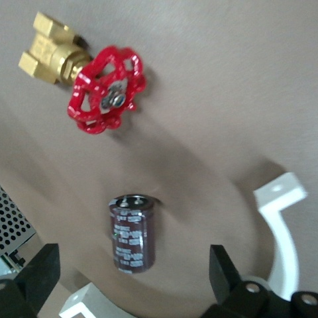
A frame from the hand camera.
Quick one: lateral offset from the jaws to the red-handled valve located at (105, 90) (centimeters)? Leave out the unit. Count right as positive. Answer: -1.2
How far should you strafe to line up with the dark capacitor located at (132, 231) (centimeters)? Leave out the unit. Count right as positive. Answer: -0.1
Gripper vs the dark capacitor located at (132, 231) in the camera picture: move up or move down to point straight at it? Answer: up
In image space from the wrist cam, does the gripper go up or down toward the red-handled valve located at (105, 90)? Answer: up
